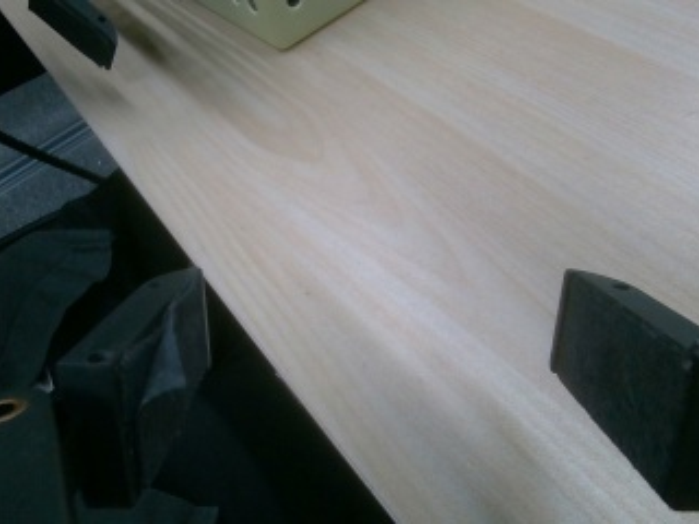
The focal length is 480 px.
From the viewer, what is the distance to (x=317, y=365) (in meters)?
0.14

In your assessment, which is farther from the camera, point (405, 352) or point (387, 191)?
point (387, 191)

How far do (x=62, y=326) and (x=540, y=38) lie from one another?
283mm

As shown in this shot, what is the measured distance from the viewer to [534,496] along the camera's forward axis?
11.9 centimetres

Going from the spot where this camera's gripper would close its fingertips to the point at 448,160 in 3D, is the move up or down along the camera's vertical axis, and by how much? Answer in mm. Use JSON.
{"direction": "up", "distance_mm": 45}

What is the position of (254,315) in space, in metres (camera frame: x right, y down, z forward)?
(-0.031, 0.018, 0.156)

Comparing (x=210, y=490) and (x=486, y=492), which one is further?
(x=210, y=490)

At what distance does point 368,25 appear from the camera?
0.23m

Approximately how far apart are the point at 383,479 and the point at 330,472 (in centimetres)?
12.6

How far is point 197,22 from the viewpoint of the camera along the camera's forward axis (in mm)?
254

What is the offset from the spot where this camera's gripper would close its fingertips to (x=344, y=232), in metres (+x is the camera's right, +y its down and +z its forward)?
(-0.007, -0.017, 0.057)

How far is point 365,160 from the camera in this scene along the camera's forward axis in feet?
0.61

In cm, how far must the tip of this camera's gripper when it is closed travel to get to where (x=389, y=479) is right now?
5.3

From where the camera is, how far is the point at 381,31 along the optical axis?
22.9 cm

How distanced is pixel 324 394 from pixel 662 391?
8.9cm

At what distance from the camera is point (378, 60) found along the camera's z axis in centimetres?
21.7

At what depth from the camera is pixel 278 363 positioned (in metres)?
0.15

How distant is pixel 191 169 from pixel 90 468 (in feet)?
0.50

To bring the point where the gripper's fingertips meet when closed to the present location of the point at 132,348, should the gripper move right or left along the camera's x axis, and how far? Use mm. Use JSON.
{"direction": "left", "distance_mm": 36}

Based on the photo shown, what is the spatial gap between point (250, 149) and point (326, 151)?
0.03 m

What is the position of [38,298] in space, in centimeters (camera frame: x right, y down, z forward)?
(-18.3, 2.1, 27.2)

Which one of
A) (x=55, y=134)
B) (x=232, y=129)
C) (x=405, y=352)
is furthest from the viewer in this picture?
(x=55, y=134)

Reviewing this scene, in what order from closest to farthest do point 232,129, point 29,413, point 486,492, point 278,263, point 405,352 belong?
point 29,413, point 486,492, point 405,352, point 278,263, point 232,129

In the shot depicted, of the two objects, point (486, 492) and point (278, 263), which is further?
point (278, 263)

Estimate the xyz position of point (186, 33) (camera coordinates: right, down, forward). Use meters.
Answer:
(-0.087, -0.122, 0.250)

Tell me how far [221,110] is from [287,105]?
31 millimetres

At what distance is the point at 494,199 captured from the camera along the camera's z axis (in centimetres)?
16.9
